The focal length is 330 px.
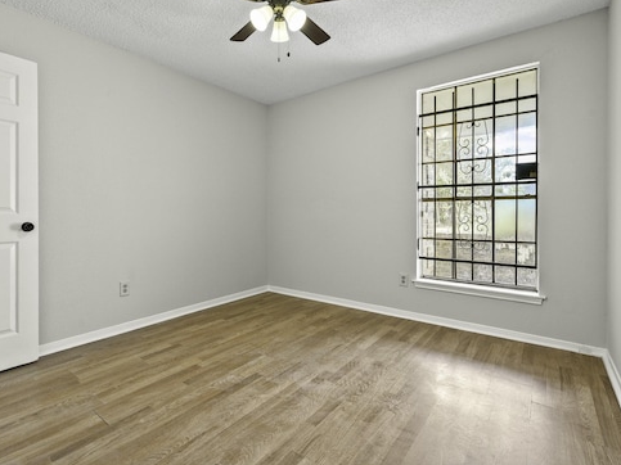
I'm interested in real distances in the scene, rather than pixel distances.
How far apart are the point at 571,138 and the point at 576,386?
72.6 inches

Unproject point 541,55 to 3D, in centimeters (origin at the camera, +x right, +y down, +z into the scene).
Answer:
(190, -149, 292)

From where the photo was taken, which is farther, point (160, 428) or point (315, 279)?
point (315, 279)

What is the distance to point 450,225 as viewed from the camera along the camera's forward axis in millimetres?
3563

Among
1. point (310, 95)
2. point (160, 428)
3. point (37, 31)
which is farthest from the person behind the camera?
point (310, 95)

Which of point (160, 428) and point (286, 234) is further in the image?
point (286, 234)

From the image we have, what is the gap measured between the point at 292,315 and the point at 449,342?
1.52 m

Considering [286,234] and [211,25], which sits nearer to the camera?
[211,25]

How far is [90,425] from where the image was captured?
165 cm

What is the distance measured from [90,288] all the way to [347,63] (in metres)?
3.32

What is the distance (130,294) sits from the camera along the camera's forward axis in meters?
3.03

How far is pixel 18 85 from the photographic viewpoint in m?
2.12

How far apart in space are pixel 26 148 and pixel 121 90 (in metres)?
1.03

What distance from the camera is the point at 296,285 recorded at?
450 centimetres

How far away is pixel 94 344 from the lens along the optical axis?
2.66 m

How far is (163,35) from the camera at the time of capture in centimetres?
265

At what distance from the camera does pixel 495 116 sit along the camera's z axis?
10.7 feet

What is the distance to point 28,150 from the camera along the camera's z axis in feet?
7.24

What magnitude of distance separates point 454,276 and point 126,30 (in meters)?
3.84

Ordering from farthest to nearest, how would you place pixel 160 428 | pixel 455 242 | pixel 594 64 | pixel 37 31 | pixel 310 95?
pixel 310 95 → pixel 455 242 → pixel 594 64 → pixel 37 31 → pixel 160 428

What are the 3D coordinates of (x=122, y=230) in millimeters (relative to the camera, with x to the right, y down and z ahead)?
(-1810, -21, 2954)

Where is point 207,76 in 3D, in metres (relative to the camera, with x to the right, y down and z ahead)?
(-1.19, -1.78, 3.54)

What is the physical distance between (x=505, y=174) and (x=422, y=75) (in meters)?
1.28
